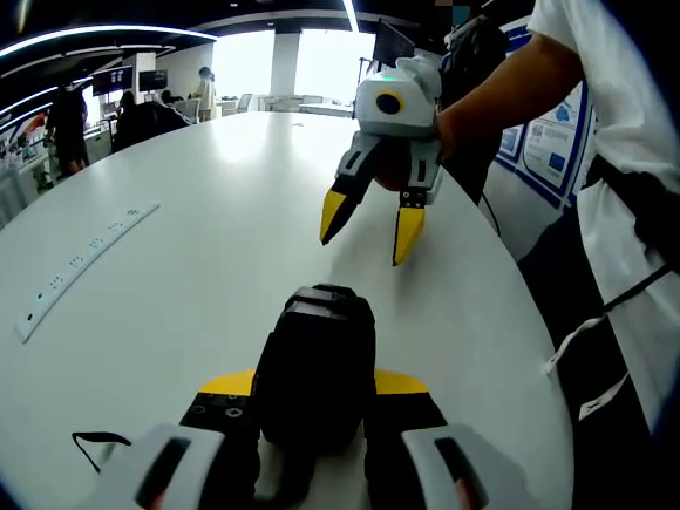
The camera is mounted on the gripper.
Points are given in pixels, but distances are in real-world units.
How far off is the spot at (265, 162) from the spot at (203, 250)? about 333 mm
Is the spot at (327, 235) more remote from the camera than the spot at (266, 176)? Yes or no? no
Estimate the camera's range to the spot at (203, 250). about 241 mm
